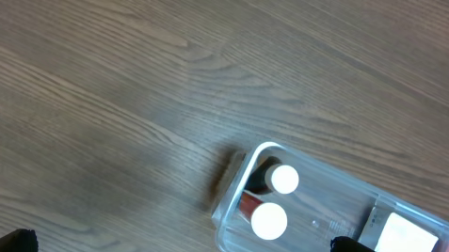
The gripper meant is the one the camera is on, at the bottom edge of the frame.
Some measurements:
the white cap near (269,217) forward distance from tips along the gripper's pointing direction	0.152 m
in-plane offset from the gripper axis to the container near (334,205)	right by 0.220 m and down by 0.206 m
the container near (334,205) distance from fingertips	0.414 m
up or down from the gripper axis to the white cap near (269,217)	down
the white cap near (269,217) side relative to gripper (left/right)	right
